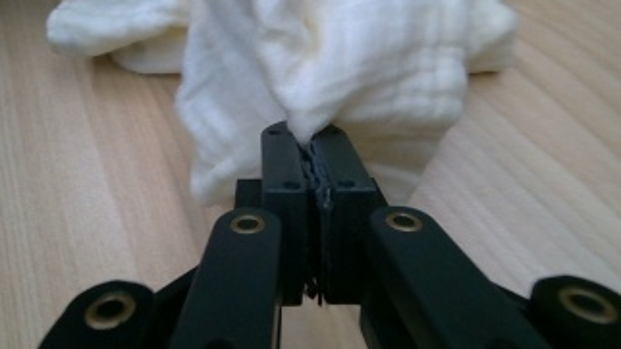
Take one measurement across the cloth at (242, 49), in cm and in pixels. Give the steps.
True size ≈ 17.1 cm
Edges: (60, 49), (512, 49)
Apparent size = 512 - 60 = 452 px
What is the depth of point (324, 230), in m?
0.08
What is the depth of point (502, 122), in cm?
14.4
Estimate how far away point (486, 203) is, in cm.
13.0
